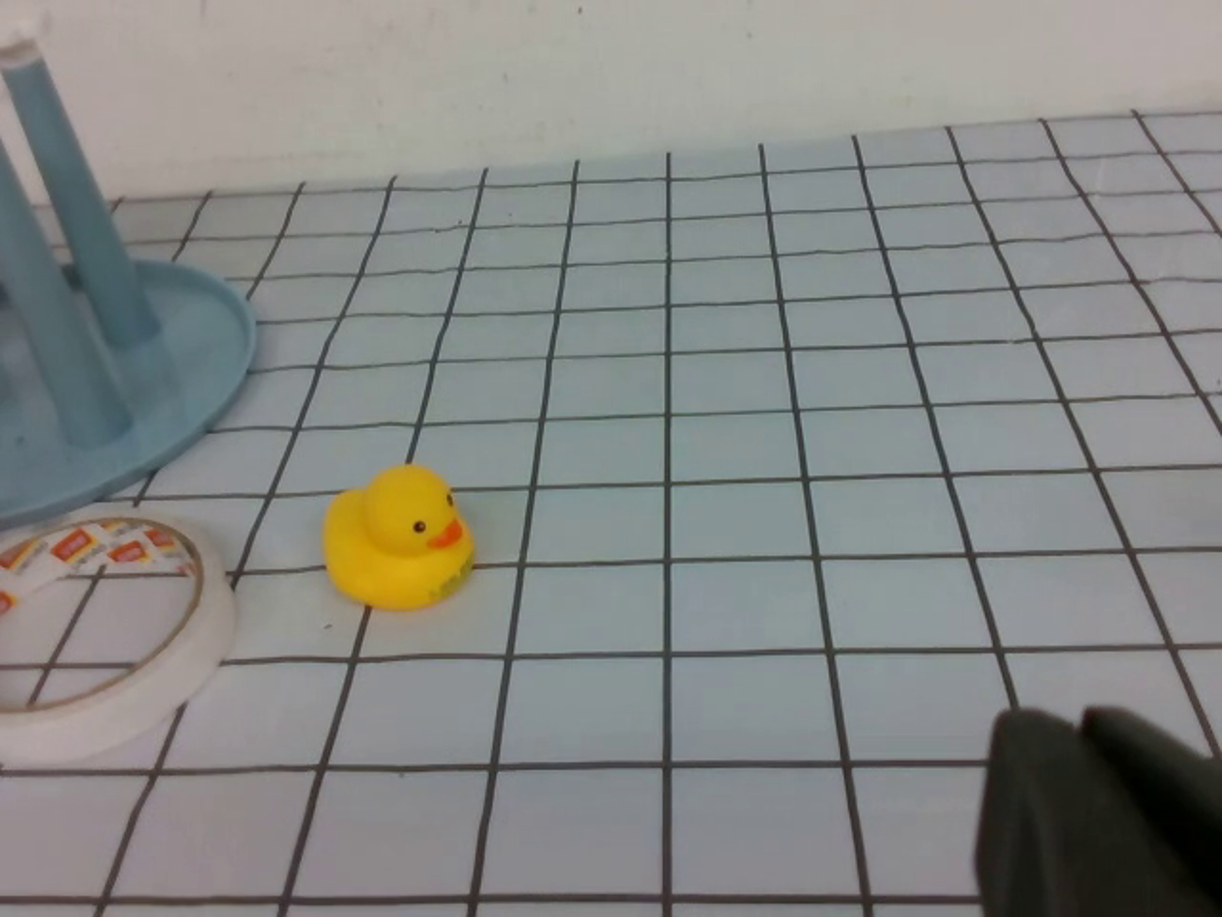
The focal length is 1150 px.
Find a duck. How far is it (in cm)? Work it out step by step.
Location: (396, 535)
Endpoints: (329, 575), (458, 514)
Apparent size = √((458 − 329)² + (575 − 514)²) = 143 px
True size ≈ 4.2 cm
Depth = focal length × true size ÷ apparent size = 1150 × 4.2 ÷ 143 = 33.8 cm
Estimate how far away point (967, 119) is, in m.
0.563
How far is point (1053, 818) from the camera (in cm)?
9.0
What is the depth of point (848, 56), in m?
0.539
